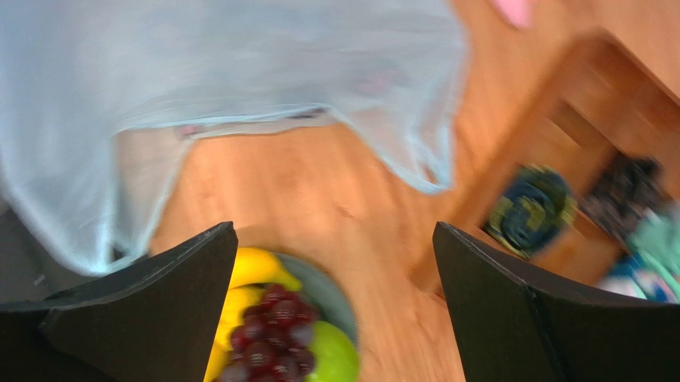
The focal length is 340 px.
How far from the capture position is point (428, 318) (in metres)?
0.412

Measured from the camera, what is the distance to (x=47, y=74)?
0.290 m

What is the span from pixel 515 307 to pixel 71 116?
0.354m

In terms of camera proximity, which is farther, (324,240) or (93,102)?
(324,240)

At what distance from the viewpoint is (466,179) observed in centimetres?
40.3

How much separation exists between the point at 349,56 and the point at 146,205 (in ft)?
0.836

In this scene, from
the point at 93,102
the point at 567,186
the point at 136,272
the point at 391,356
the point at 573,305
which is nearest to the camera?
the point at 573,305

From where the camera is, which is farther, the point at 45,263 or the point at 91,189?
the point at 45,263

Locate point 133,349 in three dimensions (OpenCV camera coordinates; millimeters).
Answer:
(-45, 35, 75)

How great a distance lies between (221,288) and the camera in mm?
131

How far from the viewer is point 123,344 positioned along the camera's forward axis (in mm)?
72

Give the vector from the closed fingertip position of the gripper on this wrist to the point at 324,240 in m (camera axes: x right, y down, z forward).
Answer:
(-0.012, 0.039, 0.231)

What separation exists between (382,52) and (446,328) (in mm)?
332

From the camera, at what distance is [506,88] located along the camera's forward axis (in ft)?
1.318

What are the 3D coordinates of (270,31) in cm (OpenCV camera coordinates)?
(-6.5, -16.0, 34.3)

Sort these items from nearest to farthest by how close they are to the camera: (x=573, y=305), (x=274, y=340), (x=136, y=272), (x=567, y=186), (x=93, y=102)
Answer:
(x=573, y=305) < (x=136, y=272) < (x=274, y=340) < (x=93, y=102) < (x=567, y=186)

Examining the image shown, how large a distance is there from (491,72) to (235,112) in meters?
0.293

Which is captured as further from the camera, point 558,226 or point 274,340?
point 558,226

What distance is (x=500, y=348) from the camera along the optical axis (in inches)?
3.47

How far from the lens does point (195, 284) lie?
0.107m

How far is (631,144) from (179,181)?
1.796 ft

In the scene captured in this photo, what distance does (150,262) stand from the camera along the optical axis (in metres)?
0.099

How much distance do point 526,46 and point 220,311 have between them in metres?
0.439

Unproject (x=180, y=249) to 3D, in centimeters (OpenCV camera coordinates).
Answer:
(-5.0, 1.9, 11.0)

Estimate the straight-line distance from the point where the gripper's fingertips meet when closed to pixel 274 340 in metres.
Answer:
0.161

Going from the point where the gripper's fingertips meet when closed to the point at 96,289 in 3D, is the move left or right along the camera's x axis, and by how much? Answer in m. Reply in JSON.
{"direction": "left", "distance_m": 0.054}

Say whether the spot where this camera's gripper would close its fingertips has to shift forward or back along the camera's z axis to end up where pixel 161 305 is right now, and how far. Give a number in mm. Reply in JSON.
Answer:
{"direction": "back", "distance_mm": 63}
